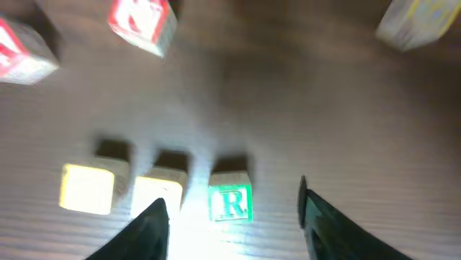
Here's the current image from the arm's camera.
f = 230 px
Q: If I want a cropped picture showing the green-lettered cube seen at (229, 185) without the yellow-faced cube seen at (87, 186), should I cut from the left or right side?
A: left
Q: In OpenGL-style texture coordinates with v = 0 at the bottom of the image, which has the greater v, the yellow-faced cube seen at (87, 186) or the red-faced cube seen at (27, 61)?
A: the red-faced cube
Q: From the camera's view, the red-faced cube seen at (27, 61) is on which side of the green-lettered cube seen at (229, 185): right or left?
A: left
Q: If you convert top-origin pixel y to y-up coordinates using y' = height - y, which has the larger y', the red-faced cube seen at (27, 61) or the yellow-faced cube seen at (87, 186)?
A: the red-faced cube
